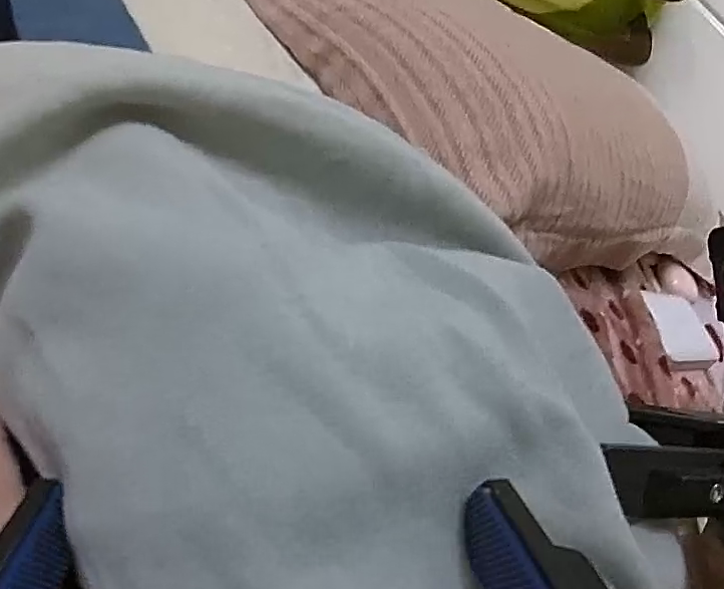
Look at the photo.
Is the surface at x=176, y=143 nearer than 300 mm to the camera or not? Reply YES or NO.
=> YES.
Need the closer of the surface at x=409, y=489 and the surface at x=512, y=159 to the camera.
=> surface at x=409, y=489
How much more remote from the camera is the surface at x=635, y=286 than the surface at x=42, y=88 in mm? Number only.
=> 304
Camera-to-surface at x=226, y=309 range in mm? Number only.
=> 116
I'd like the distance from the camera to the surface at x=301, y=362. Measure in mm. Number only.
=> 115
